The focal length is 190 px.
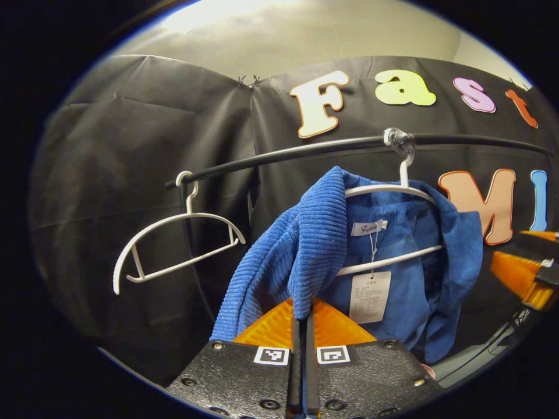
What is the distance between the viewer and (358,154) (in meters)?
0.550

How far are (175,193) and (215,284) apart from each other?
0.393 m

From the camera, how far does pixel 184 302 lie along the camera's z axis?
0.472m

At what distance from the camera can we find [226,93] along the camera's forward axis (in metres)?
0.697

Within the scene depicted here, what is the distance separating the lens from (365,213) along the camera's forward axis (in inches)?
7.19

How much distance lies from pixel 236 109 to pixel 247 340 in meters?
0.935

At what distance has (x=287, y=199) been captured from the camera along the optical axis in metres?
0.736

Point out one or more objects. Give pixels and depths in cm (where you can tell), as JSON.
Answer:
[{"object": "bare white hanger", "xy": [175, 244]}, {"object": "black cloth wall", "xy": [135, 151]}, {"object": "blue corduroy shirt", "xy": [338, 255], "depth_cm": 13.0}]

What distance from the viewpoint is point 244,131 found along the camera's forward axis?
2.580 feet

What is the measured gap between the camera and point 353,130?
21.70 inches

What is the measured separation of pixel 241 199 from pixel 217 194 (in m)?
0.118

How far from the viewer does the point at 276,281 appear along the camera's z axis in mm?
136

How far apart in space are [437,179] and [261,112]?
81.6 centimetres

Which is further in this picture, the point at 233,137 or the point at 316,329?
the point at 233,137

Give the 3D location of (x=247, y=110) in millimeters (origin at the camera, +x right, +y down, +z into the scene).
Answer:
(-179, -558, 806)

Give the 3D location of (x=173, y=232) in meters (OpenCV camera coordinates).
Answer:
(-0.323, 0.076, 0.493)

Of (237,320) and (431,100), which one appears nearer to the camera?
(237,320)

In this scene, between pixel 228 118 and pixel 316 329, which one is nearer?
pixel 316 329
